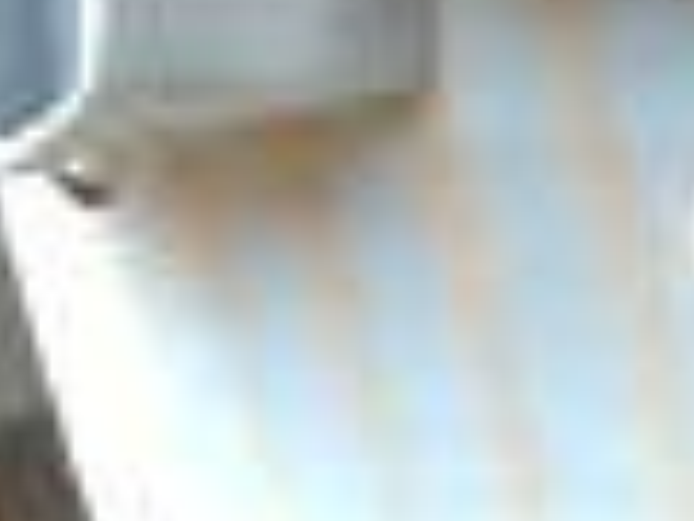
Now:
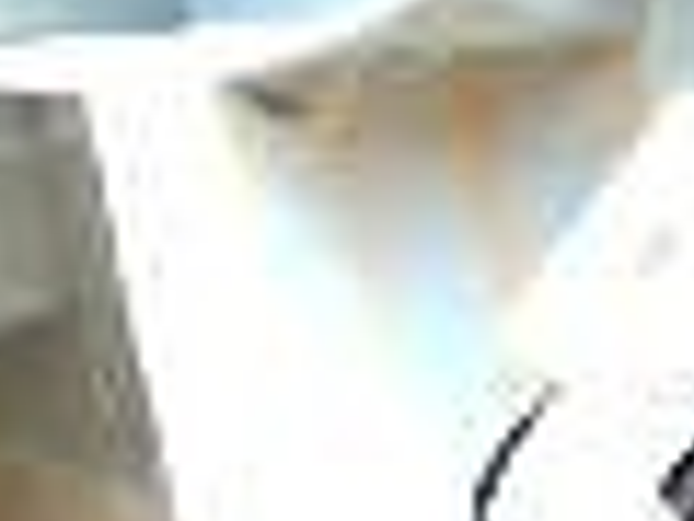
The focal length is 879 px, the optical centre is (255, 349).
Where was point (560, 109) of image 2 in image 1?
[375, 174]
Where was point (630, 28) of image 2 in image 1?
[414, 91]
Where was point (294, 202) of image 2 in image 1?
[170, 280]
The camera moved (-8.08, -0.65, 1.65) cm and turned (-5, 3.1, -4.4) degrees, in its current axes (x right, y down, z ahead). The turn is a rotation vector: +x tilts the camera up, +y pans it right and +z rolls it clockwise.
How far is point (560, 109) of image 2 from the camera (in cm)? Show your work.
Match in image 1: (375, 174)
Lens distortion: too large to triangulate
Estimated depth ≈ 32.5 cm
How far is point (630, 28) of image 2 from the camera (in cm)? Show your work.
Match in image 1: (414, 91)
Lens distortion: too large to triangulate
Estimated depth ≈ 29.3 cm
